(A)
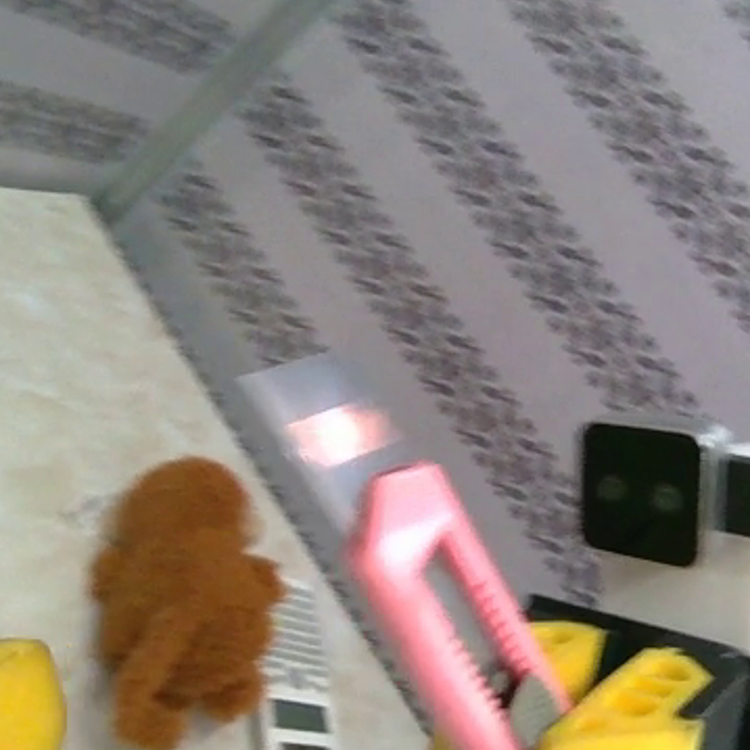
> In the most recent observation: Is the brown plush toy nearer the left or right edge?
Left
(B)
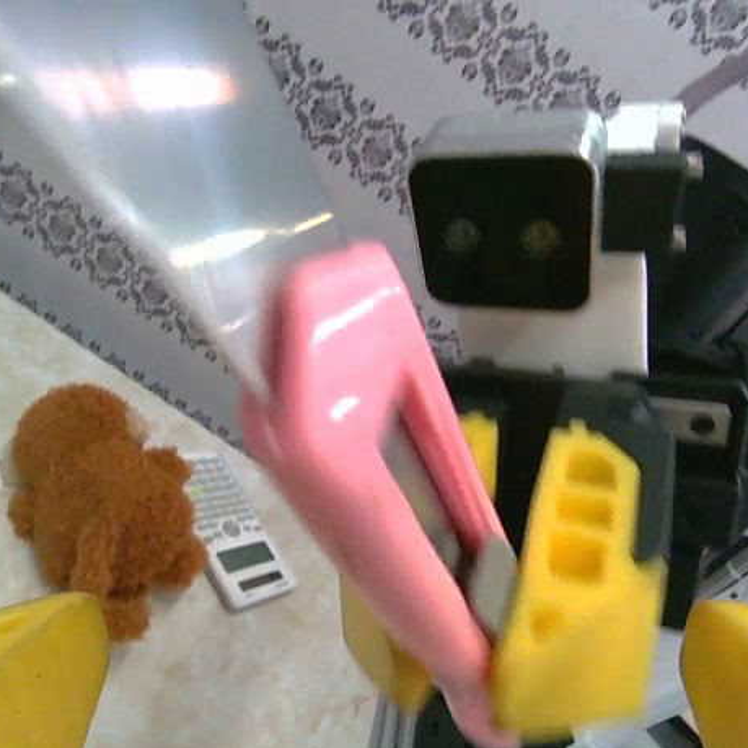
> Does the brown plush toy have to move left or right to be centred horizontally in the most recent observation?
Right
